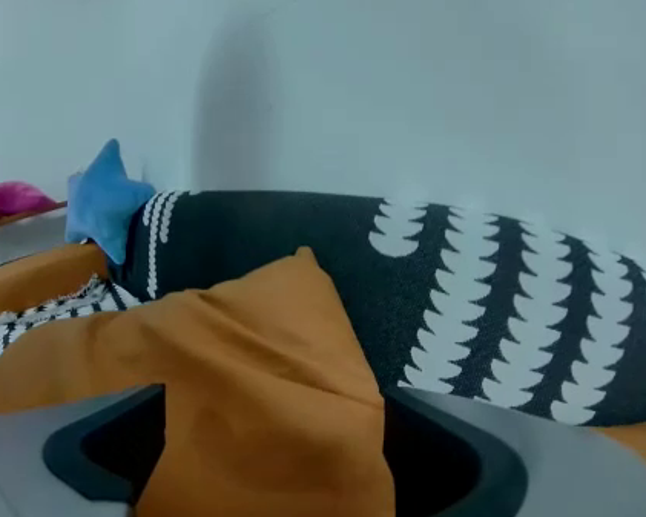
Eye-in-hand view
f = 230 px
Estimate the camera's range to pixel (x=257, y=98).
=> Approximately 30.8cm.
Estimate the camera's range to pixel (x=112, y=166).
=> Approximately 46.6cm.
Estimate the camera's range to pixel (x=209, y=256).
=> Approximately 34.5cm.
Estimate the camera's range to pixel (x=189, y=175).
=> Approximately 43.2cm.
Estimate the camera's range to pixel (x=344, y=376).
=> Approximately 16.9cm.
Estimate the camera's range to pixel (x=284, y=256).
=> Approximately 27.2cm.
